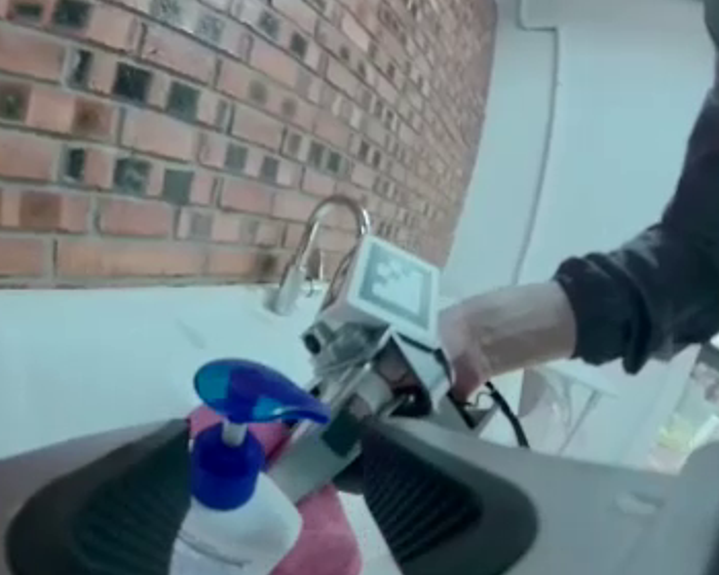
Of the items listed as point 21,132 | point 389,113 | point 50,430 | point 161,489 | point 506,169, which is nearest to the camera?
point 161,489

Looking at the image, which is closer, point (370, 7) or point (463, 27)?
point (370, 7)

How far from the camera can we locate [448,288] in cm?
178.9

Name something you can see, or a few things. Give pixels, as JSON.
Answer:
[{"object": "white plastic soap dispenser", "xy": [237, 530]}]

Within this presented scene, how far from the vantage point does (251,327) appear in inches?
20.11

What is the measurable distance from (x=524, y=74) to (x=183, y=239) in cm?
198.2

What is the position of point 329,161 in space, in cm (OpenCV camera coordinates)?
(-5.9, -28.6, 67.2)

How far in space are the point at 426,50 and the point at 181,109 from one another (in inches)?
35.09

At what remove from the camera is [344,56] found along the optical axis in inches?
23.31

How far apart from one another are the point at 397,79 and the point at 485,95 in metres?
1.091

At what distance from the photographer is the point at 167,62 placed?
11.98 inches

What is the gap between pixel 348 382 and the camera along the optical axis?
179mm

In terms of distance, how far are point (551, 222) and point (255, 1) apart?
1.669 m

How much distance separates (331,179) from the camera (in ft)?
2.299

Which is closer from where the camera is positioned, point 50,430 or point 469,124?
point 50,430

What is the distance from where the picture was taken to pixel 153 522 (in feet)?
0.192

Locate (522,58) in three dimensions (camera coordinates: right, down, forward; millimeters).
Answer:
(1001, -1251, 1506)

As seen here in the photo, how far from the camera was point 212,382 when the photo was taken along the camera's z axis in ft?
0.316
